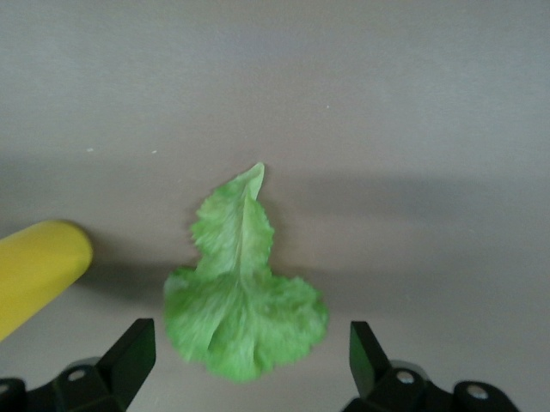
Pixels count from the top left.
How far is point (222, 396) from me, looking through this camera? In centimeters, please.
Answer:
It's 28.1 cm away.
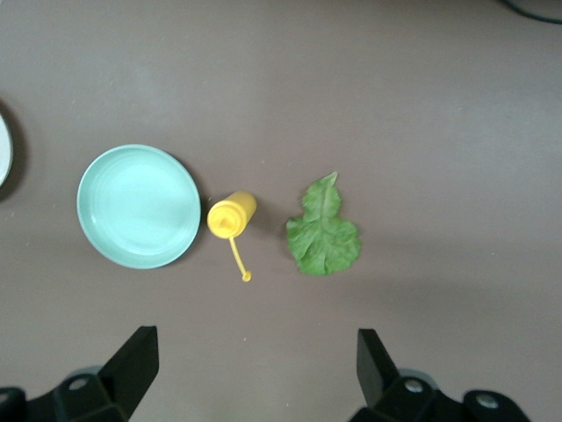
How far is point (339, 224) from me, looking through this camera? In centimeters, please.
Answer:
It's 54.7 cm away.
